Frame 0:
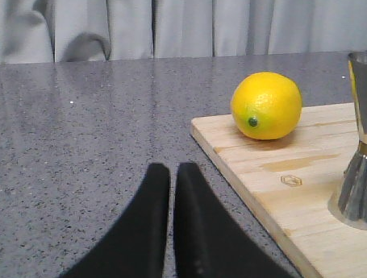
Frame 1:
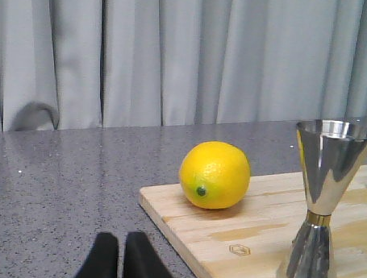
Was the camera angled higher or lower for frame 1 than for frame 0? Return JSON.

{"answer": "higher"}

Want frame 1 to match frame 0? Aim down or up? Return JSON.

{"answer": "down"}

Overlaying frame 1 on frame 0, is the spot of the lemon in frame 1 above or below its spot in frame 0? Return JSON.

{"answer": "below"}

